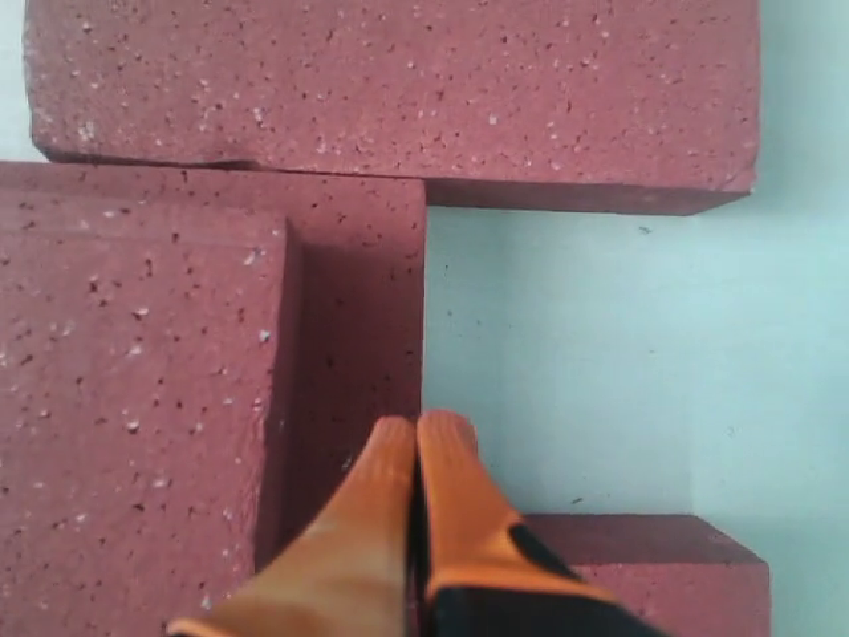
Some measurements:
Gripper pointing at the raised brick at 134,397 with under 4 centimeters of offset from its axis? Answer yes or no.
No
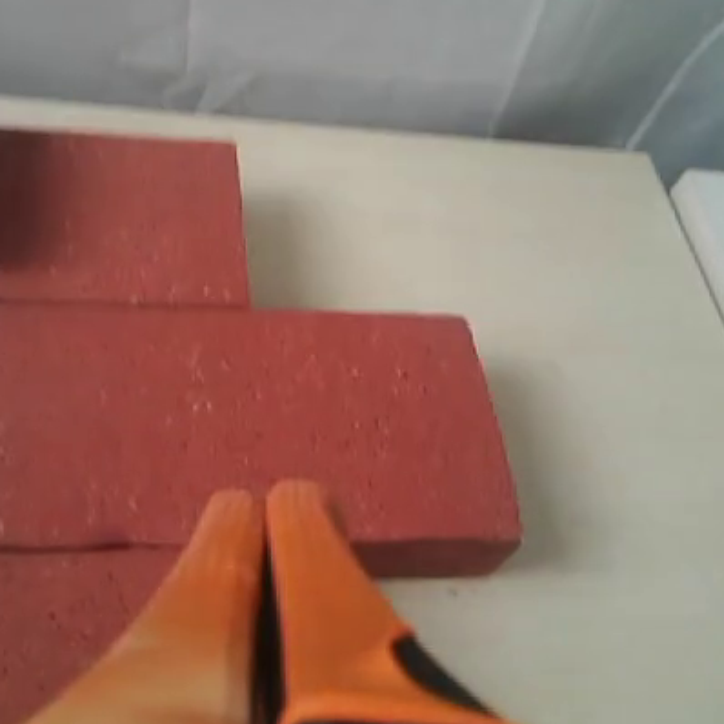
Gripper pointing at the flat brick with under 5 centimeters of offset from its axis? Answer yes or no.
No
